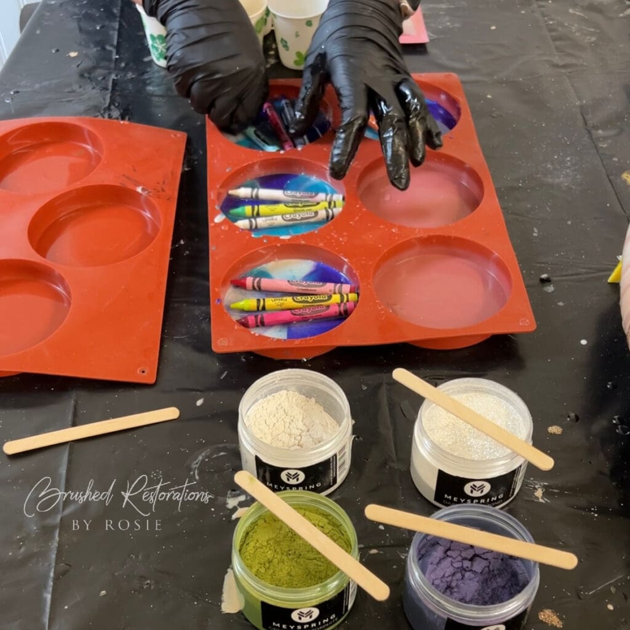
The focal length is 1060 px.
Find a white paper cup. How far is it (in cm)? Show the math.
Location: (154, 37)
Endpoints: (138, 4), (164, 67)
Size in the image = √((164 - 138)² + (67 - 4)²) = 68 px
Physical size ≈ 5.6 cm
Distance from the camera = focal length · physical size / size in the image = 1060 · 5.6 / 68 = 87.3 cm
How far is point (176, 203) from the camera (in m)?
0.765
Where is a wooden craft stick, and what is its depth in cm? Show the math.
Location: (473, 536)
Endpoints: (365, 509), (577, 562)
Size in the image = √((577 - 365)² + (562 - 509)²) = 219 px
Physical size ≈ 11.0 cm
Distance from the camera = focal length · physical size / size in the image = 1060 · 11.0 / 219 = 53.2 cm
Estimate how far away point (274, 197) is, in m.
0.761
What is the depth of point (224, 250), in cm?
71.1
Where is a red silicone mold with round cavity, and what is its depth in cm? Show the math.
Location: (382, 242)
Endpoints: (211, 227), (514, 253)
Size in the image = √((514 - 211)² + (253 - 227)²) = 304 px
Physical size ≈ 20.7 cm
Distance from the camera = focal length · physical size / size in the image = 1060 · 20.7 / 304 = 72.2 cm
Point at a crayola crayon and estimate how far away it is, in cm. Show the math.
Location: (291, 302)
Endpoints: (230, 306), (357, 296)
Size in the image = √((357 - 230)² + (306 - 296)²) = 127 px
Physical size ≈ 8.3 cm
Distance from the camera = focal length · physical size / size in the image = 1060 · 8.3 / 127 = 69.3 cm
